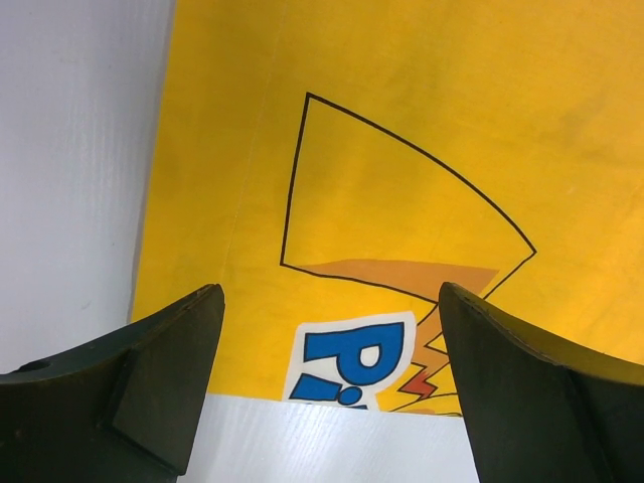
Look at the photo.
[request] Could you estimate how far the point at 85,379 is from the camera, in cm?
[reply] 7 cm from the camera.
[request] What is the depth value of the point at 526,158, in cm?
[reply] Around 21 cm.
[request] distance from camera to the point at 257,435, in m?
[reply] It's about 0.28 m away.
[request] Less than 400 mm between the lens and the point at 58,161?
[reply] yep
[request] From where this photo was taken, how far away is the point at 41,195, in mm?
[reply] About 180 mm.
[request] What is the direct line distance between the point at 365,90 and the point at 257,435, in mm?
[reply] My estimate is 239 mm.
